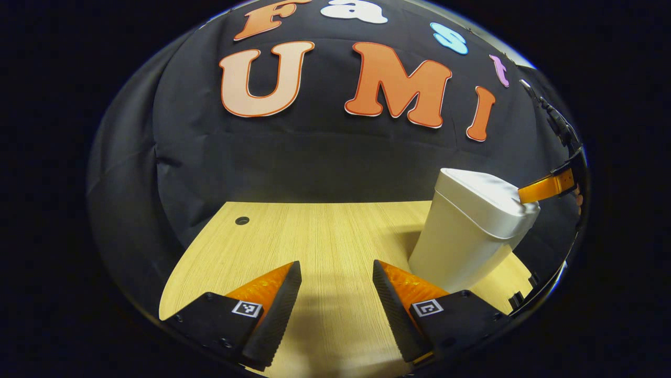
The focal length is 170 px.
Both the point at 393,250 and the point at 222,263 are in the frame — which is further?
the point at 393,250

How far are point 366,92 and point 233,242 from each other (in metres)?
0.67

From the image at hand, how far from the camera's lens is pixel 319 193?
610 millimetres

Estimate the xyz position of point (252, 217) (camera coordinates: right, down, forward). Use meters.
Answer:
(-0.306, 0.102, 0.570)

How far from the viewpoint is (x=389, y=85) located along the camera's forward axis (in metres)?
0.39

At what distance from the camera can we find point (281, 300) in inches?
3.29

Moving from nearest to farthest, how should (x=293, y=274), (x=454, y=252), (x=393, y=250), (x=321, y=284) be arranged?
(x=293, y=274) → (x=454, y=252) → (x=321, y=284) → (x=393, y=250)

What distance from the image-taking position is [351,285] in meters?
0.37

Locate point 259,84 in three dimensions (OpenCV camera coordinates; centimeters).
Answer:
(-21.9, -35.9, 35.2)

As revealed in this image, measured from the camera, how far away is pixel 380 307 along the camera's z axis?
1.004 feet

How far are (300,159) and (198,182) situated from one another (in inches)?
16.32

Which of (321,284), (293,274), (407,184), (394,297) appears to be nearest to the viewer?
(394,297)

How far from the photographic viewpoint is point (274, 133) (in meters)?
0.46

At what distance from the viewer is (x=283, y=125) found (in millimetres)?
445

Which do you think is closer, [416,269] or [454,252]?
[454,252]

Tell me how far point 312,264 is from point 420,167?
0.54 meters

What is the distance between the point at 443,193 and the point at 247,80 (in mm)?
608

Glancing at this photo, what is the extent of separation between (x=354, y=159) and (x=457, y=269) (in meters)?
0.46

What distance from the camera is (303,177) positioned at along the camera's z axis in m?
0.57

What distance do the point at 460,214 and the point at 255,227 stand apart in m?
0.59

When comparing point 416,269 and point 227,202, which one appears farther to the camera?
point 227,202

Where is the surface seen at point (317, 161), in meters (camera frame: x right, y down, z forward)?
(-0.054, -0.119, 0.534)

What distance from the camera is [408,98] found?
0.42 m
